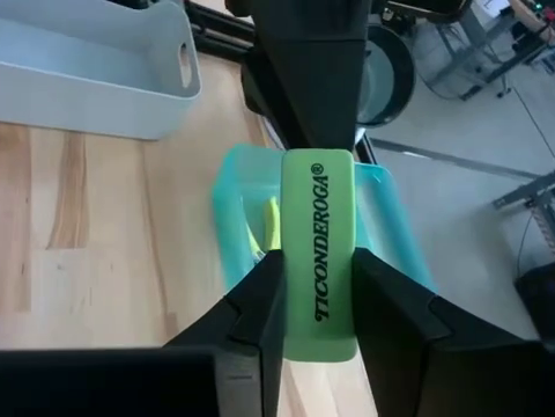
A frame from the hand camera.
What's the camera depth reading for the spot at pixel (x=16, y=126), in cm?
34.3
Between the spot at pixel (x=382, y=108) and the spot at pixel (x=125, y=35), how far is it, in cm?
30.3
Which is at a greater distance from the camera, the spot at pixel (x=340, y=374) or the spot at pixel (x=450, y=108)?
spot at pixel (x=450, y=108)
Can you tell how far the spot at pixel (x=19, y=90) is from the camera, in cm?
30.4
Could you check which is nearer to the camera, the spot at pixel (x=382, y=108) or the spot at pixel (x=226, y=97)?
spot at pixel (x=382, y=108)
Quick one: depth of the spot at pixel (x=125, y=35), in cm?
42.9
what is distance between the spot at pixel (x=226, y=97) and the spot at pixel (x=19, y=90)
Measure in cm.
25.4
